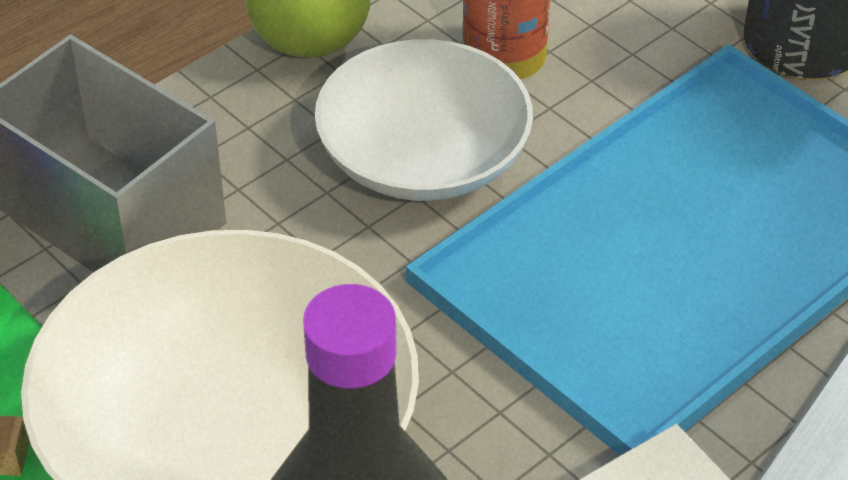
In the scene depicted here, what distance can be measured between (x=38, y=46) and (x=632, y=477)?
4.391ft

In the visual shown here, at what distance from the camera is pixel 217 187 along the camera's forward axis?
3.328ft

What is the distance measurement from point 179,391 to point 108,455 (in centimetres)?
5.5

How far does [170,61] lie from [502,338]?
1.149 m

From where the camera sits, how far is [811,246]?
1025mm

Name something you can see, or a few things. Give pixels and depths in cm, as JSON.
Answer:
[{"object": "bin", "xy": [108, 147], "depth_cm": 107.2}, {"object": "bowl", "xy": [187, 360], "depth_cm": 96.6}]

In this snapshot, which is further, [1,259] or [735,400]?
[1,259]

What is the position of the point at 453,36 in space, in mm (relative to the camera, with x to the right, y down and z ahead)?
(18, -125, 1147)

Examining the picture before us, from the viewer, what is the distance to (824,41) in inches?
43.01

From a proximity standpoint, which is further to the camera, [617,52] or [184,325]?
[617,52]

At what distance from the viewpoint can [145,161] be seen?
3.454ft

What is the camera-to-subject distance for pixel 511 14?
108.0cm

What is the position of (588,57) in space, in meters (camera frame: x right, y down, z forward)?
(0.100, -0.111, 1.134)

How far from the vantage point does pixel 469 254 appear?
1.020 meters

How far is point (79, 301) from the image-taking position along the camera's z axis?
0.942 metres

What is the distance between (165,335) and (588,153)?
268mm

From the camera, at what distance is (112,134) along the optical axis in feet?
3.476

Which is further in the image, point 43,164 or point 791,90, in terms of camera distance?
point 791,90
